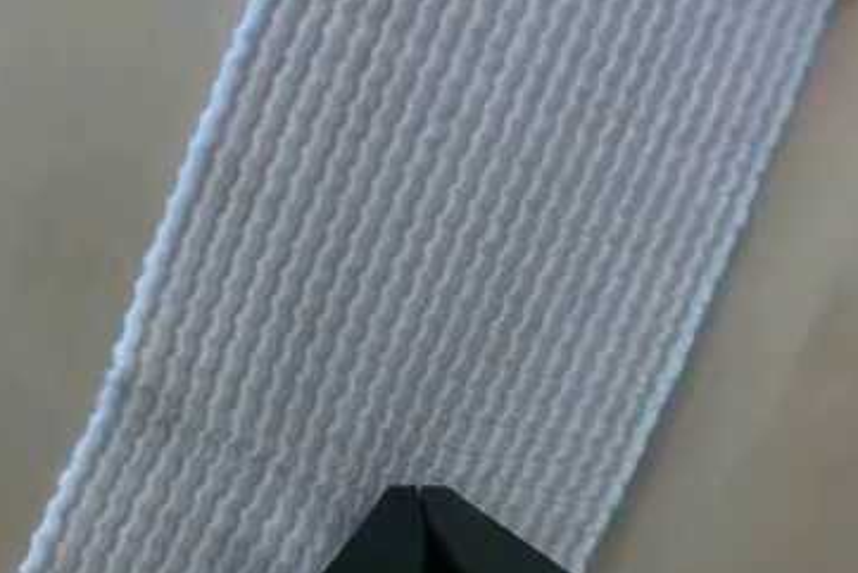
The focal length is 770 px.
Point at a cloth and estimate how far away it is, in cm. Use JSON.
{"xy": [478, 155], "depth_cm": 9.6}
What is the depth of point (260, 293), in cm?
9.3
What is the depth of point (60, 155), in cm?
8.9
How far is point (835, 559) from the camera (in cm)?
11.4
